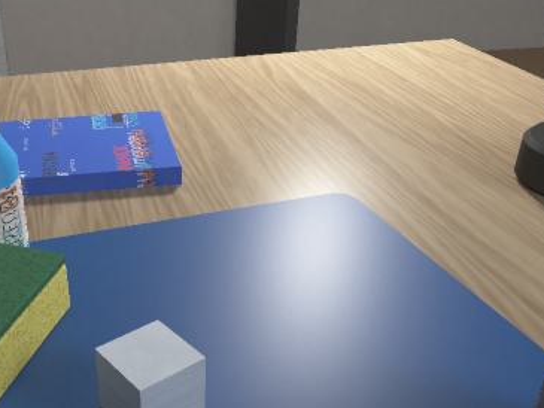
Straight-line distance, the point at (x=61, y=171) to the book near (x=90, y=154): 3.9 centimeters.
Looking at the book near (x=90, y=154) and the point at (x=118, y=371), the camera sits closer to the point at (x=118, y=371).
With the point at (x=54, y=253) set to zero depth, the point at (x=29, y=167) sits at 15.6 centimeters.
From the point at (x=29, y=167) to the point at (x=54, y=253) it is 18.1 centimeters.
Seen from the camera, the point at (x=522, y=157) lies at a depth of 56.9 centimeters.
In this image, the depth of the point at (x=61, y=171) is roughly 52.1 centimeters.
The estimated depth of the point at (x=145, y=140) from the camera is 58.4 centimeters.
